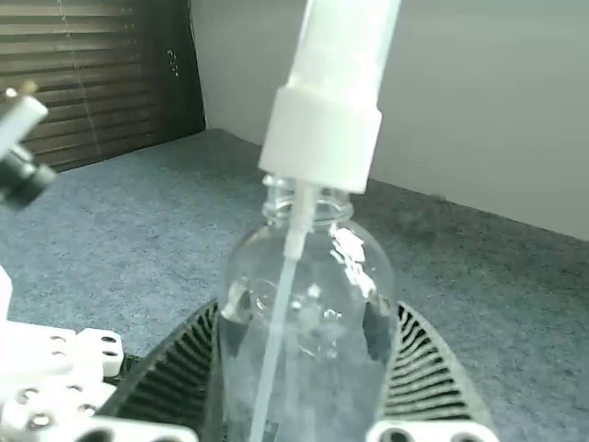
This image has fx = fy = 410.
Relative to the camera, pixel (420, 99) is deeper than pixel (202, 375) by 383 millimetres.
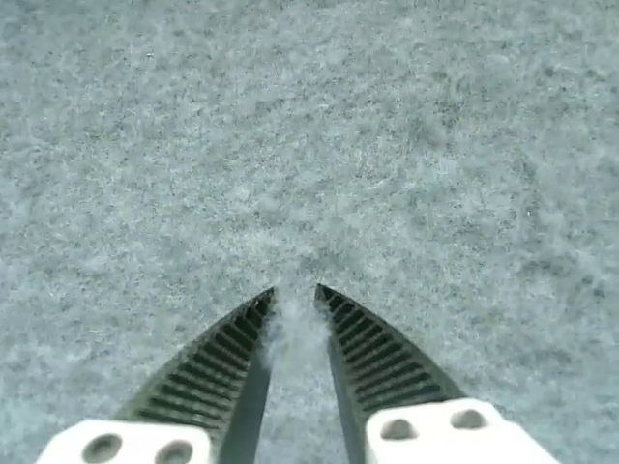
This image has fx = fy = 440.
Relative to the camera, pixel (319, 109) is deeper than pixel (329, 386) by 38 millimetres.
